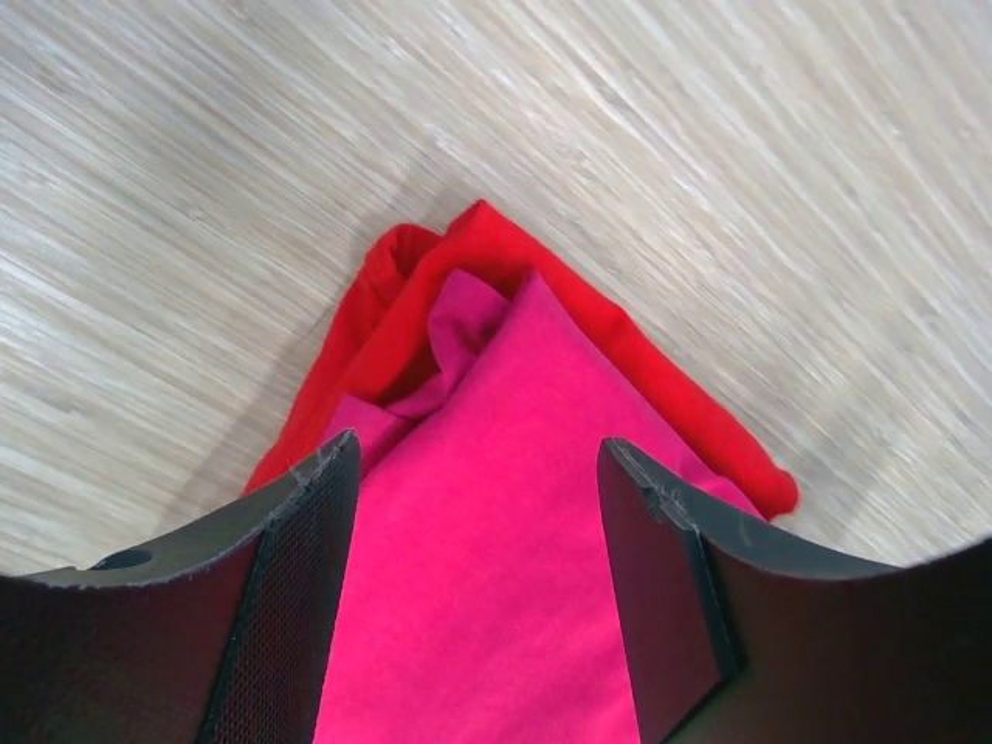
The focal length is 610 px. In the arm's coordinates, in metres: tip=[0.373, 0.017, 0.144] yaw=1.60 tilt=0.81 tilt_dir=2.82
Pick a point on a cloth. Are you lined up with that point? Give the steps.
Cloth: at (374, 357)
Going straight down, the gripper lands at: (409, 397)
Error right in the picture ≈ -0.010 m
Error up in the picture ≈ 0.013 m
Picture right, in the arm's axes = (cos(yaw), sin(yaw)) = (cos(1.60), sin(1.60)) = (-0.029, 1.000)
Picture up, in the arm's axes = (-sin(yaw), cos(yaw)) = (-1.000, -0.029)
Move = error right × picture right + error up × picture up = -0.010 × (-0.029, 1.000) + 0.013 × (-1.000, -0.029) = (-0.013, -0.010) m
Goal = tip + move = (0.373, 0.017) + (-0.013, -0.010) = (0.360, 0.007) m
Length of the move = √((-0.013)² + (-0.010)²) = 0.016 m
Lined up (within 0.02 m)? 0.016 < 0.02, so yes
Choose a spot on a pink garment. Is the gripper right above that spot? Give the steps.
Pink garment: at (476, 634)
Going straight down, the gripper lands at: (409, 397)
Error right in the picture ≈ 0.026 m
Error up in the picture ≈ -0.100 m
Picture right, in the arm's axes = (cos(yaw), sin(yaw)) = (cos(1.60), sin(1.60)) = (-0.029, 1.000)
Picture up, in the arm's axes = (-sin(yaw), cos(yaw)) = (-1.000, -0.029)
Move = error right × picture right + error up × picture up = 0.026 × (-0.029, 1.000) + (-0.100) × (-1.000, -0.029) = (0.099, 0.029) m
Goal = tip + move = (0.373, 0.017) + (0.099, 0.029) = (0.472, 0.046) m
Length of the move = √(0.099² + 0.029²) = 0.103 m
Lined up (within 0.02 m)? 0.103 ≥ 0.02, so no
